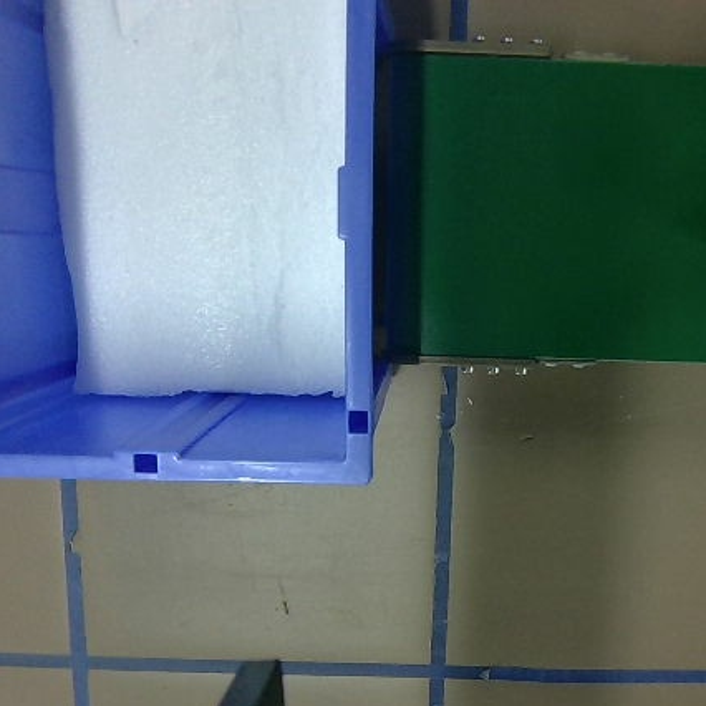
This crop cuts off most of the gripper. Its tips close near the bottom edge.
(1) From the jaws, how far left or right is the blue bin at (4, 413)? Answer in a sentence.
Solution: The lateral move that lines the hand up with the blue bin is 237 mm left.
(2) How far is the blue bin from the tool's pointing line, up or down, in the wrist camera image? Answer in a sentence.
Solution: To bring the jaws onto the blue bin vertically in the wrist view, the gripper should travel 26 mm up.
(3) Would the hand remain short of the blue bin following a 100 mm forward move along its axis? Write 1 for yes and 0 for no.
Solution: 1
